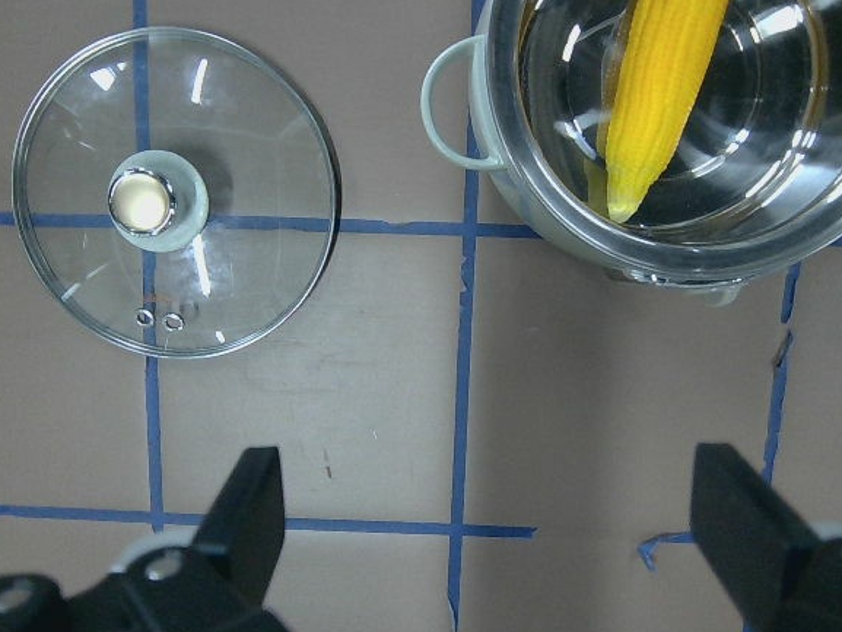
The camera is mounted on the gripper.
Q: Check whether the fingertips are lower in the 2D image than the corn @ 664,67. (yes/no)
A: yes
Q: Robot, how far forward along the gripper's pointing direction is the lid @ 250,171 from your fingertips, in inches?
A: about 13.9 in
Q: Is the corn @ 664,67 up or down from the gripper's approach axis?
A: up
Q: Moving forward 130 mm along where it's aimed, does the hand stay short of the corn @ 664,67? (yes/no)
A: yes
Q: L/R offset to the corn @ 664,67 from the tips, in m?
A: right 0.115 m
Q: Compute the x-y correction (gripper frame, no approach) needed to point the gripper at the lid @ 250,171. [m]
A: left 0.155 m and up 0.059 m
